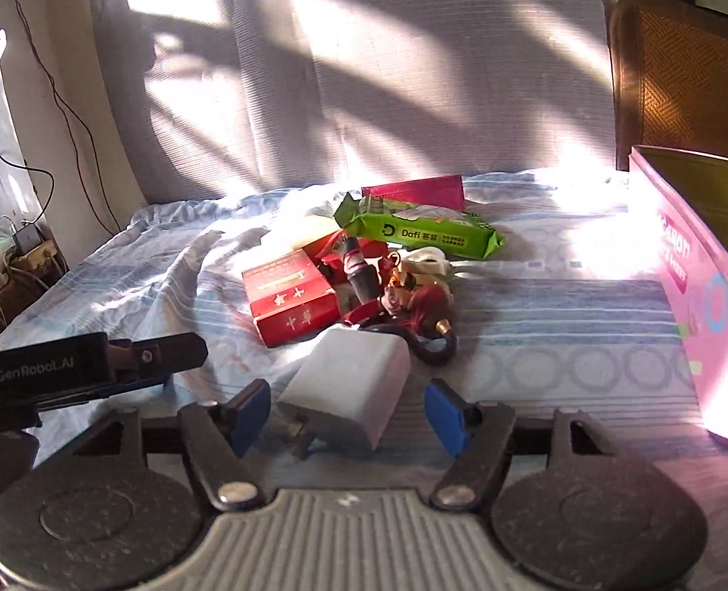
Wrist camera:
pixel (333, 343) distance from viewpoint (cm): 18.8
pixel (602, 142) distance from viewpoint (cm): 34.1
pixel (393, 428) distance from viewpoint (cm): 16.7
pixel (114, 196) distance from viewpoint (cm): 62.8
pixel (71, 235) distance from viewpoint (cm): 60.1
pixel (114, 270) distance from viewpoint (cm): 44.4
